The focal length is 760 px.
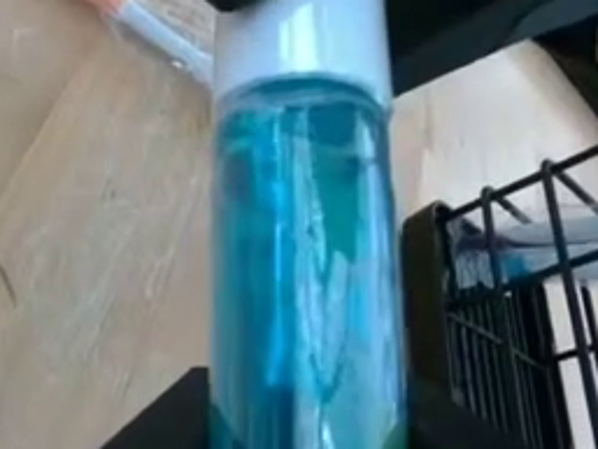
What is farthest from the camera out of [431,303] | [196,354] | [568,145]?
[568,145]

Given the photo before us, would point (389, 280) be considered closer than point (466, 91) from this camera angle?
Yes

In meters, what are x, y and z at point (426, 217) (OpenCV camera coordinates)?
(0.045, -0.002, 0.276)

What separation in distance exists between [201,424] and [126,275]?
0.344ft

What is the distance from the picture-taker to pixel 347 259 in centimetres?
7.9

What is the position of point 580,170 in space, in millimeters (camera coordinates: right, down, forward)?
(171, -32, 483)

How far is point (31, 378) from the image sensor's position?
0.15 metres

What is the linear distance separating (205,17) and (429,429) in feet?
0.63

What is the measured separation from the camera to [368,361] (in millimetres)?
77

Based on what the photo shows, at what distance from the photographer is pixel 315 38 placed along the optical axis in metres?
0.09

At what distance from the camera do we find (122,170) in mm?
192

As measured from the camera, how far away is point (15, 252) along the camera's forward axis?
0.16 metres

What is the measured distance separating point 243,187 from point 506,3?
0.185 ft

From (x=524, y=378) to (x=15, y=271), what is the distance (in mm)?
198

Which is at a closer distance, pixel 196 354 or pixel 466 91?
pixel 196 354

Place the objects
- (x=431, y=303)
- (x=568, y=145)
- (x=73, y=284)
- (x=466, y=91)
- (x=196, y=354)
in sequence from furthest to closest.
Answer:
(x=568, y=145), (x=466, y=91), (x=431, y=303), (x=196, y=354), (x=73, y=284)

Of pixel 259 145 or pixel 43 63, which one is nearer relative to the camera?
pixel 259 145

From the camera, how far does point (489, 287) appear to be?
0.27 metres

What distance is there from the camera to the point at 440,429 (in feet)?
0.27

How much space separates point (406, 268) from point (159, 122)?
109 mm

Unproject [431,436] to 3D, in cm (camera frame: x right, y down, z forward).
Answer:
(1.4, 2.3, 8.0)

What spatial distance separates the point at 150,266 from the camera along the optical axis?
18.6cm
